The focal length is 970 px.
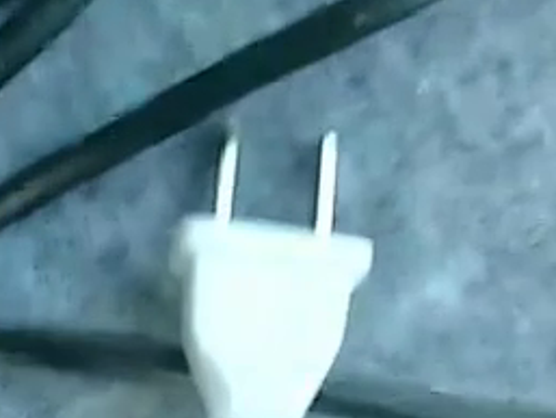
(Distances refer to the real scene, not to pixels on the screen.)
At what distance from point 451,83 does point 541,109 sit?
0.045 ft

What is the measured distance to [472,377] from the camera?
0.481 ft

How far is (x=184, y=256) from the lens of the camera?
0.420 ft

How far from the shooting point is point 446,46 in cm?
13.8

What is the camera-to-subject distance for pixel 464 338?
0.14m

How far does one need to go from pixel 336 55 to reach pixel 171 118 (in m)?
0.03

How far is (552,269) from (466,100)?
28mm

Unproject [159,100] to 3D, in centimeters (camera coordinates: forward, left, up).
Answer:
(12.4, 1.5, 1.4)

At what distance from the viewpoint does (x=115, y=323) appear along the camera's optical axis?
0.440 feet

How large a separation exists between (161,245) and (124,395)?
0.88 inches

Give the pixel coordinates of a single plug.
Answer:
[267, 315]

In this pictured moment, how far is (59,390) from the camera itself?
0.13 metres

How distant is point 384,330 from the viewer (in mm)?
142

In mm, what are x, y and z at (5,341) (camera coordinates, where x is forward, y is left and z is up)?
(129, 37, -18)

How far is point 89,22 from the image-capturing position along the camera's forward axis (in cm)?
12.7
